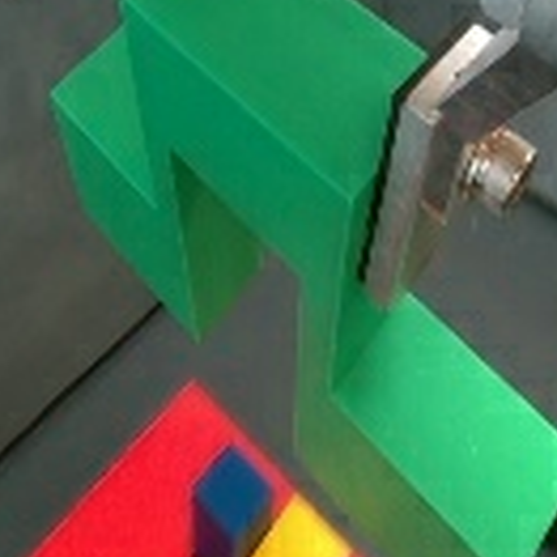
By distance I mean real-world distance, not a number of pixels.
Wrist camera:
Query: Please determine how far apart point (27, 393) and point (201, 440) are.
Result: About 0.136 m.
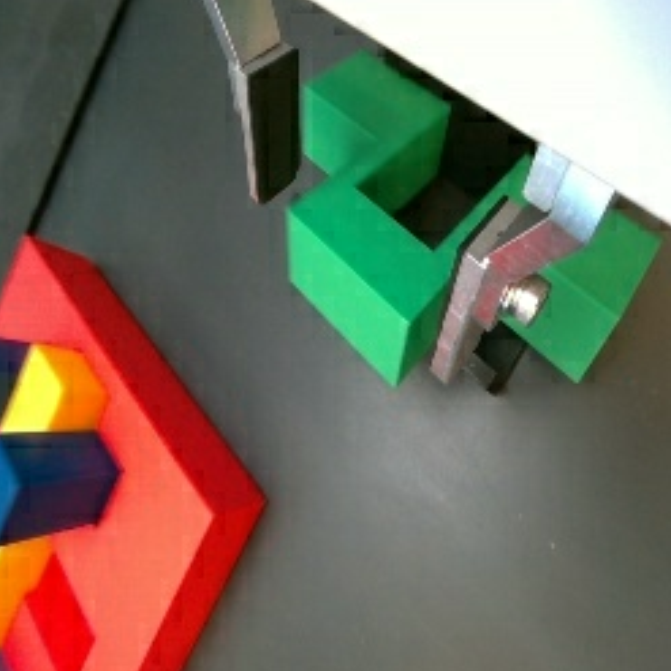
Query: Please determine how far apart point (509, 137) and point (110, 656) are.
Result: About 0.293 m.
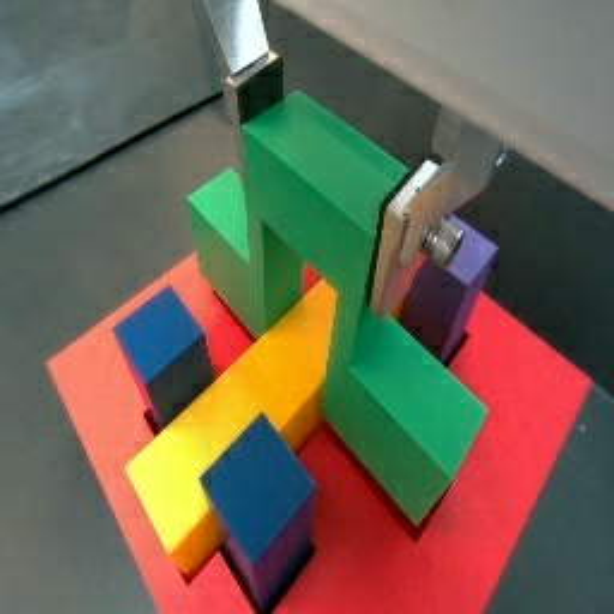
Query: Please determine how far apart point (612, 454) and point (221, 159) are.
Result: About 0.394 m.
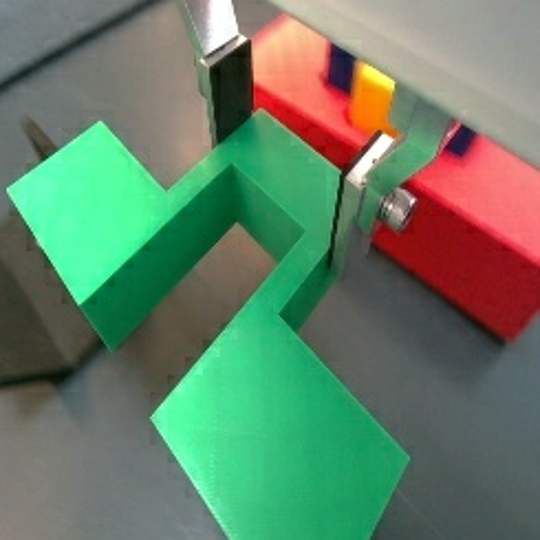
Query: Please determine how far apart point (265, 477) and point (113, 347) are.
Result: About 0.085 m.
